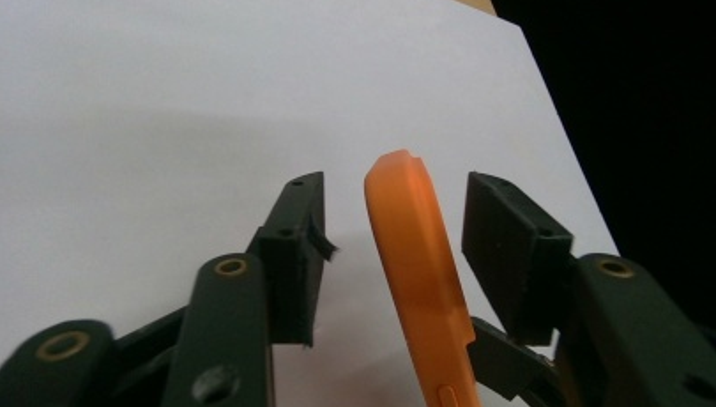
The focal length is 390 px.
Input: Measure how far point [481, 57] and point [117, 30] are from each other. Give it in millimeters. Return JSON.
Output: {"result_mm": 320}
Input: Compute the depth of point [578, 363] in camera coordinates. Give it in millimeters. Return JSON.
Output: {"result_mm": 73}
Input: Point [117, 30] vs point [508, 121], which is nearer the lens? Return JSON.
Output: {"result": "point [117, 30]"}
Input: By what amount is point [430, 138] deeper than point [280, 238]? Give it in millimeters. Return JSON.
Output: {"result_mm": 208}
